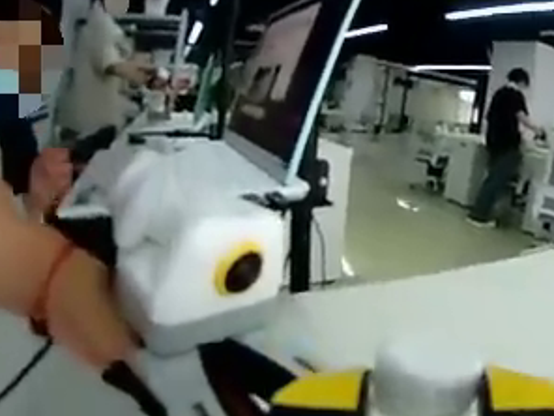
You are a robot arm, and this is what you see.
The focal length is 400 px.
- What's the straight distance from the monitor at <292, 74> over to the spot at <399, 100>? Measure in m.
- About 5.436 m
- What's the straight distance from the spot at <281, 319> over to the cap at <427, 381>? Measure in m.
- About 0.354 m
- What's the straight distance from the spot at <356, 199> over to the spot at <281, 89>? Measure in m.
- About 3.465 m
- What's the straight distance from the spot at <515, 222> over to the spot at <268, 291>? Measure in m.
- About 3.731 m
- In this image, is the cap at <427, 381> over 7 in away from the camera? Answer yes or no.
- No
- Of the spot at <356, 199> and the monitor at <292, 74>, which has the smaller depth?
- The monitor at <292, 74>
